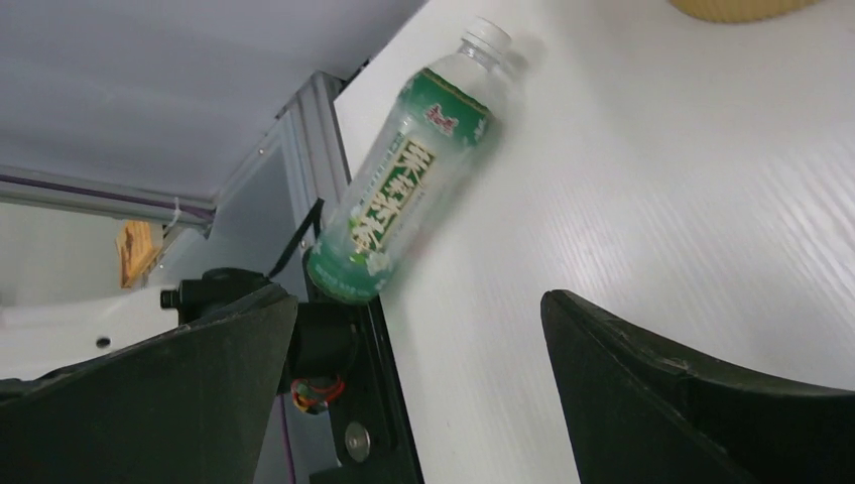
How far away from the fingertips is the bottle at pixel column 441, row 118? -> I estimate 15.8 cm.
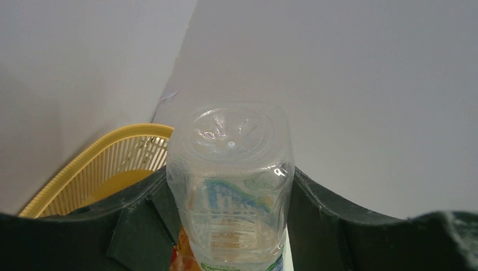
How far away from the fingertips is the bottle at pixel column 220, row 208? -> I estimate 3.5 cm.
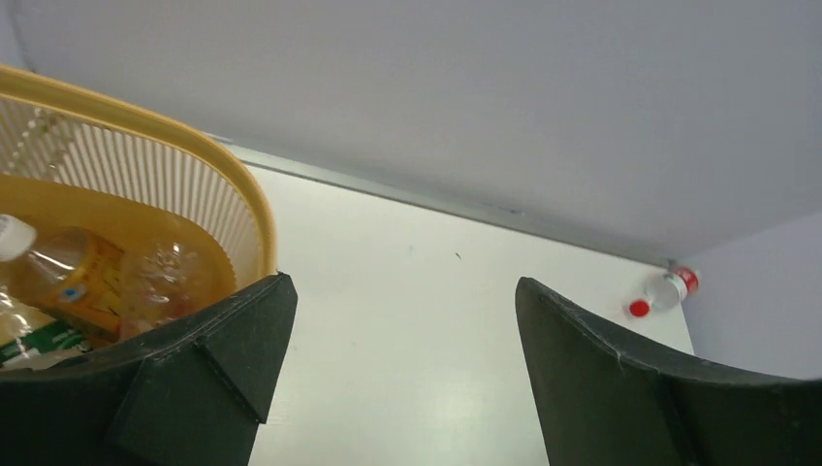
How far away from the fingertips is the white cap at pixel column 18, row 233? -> I estimate 31.3 cm.
